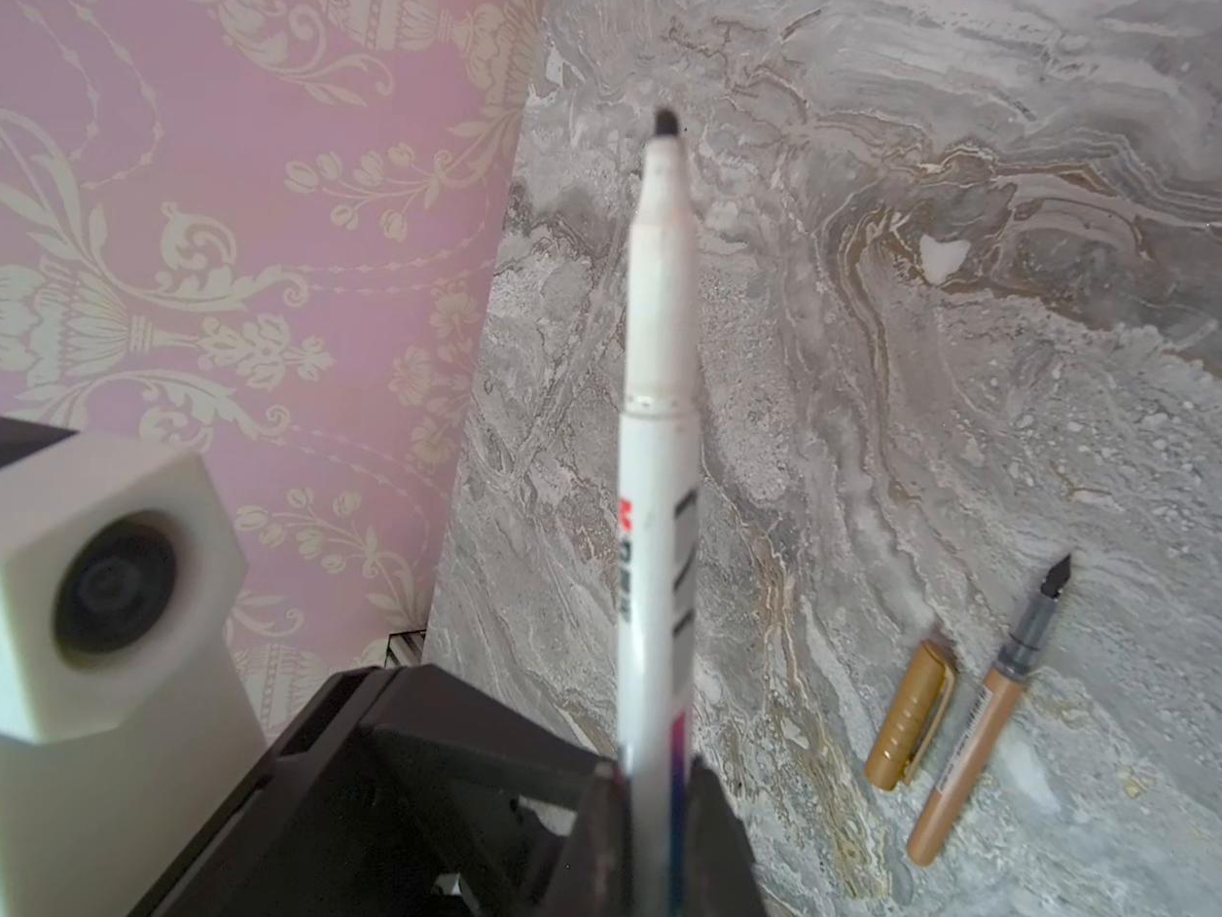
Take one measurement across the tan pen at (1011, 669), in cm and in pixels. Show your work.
True size: about 12.3 cm
Edge pixels: (915, 863), (1068, 556)
Size in the image = sqrt((1068 - 915)^2 + (863 - 556)^2) = 343 px
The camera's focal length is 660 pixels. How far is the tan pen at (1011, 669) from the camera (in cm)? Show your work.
Depth = focal length * true size / size in the image = 660 * 12.3 / 343 = 23.7 cm
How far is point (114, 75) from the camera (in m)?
0.426
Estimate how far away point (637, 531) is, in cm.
8.1
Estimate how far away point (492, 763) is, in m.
0.131
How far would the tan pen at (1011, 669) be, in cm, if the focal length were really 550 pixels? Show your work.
Depth = focal length * true size / size in the image = 550 * 12.3 / 343 = 19.7 cm
